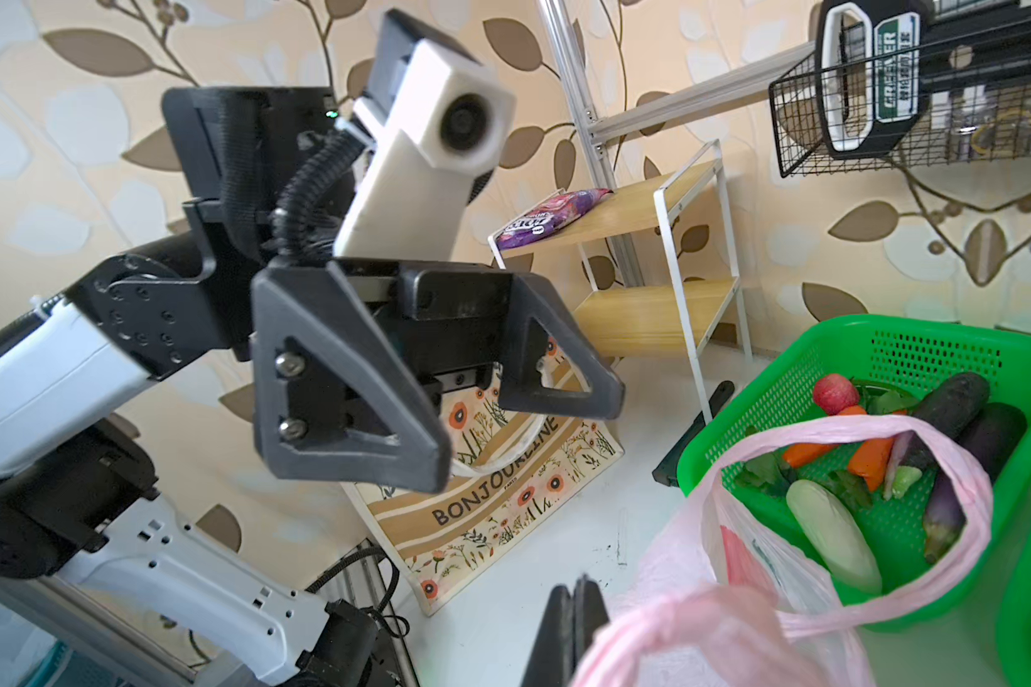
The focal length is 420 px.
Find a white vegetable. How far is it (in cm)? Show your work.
Location: (824, 519)
Edge pixels: (817, 550), (856, 524)
Apparent size = √((856 - 817)² + (550 - 524)²) = 47 px
Actual size ≈ 4.4 cm
Distance from the camera = focal length × actual size / apparent size = 420 × 4.4 / 47 = 39.3 cm
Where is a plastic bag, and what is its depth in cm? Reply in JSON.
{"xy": [728, 598], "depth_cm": 8.2}
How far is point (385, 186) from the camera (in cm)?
15.5
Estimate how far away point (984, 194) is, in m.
0.458
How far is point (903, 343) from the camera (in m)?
0.552
